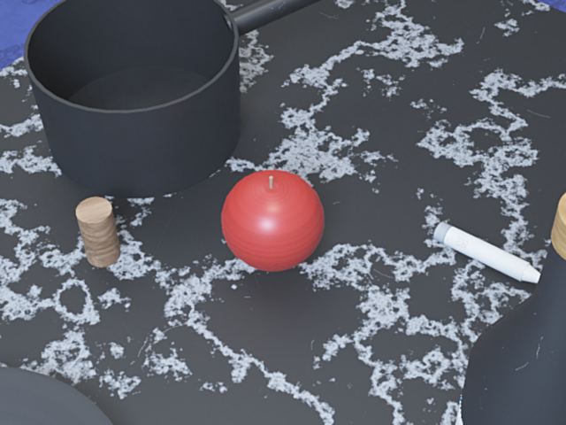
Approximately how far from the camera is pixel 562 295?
431 mm

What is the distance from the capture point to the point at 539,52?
950mm

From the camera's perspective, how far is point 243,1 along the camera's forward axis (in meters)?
1.01

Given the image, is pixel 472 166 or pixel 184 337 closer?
pixel 184 337

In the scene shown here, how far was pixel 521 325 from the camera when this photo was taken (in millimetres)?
463

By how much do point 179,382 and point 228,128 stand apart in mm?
225

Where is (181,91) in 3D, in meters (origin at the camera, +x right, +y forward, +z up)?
(-0.090, 0.918, 0.107)

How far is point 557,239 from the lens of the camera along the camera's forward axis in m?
0.42

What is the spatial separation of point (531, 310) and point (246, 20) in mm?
455

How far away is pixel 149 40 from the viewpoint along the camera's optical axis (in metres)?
0.92

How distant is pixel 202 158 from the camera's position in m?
0.83

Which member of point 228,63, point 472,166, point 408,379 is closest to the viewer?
point 408,379

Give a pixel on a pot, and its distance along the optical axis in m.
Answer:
(142, 74), 0.934 m

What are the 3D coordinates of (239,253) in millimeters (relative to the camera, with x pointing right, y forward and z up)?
(-32, 753, -30)

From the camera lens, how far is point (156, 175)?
0.82 meters

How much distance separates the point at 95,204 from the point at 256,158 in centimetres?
16.0

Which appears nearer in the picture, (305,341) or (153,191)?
(305,341)

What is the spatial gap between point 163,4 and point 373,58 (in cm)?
19.9

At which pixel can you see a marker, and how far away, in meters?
(485, 253), 0.773 meters
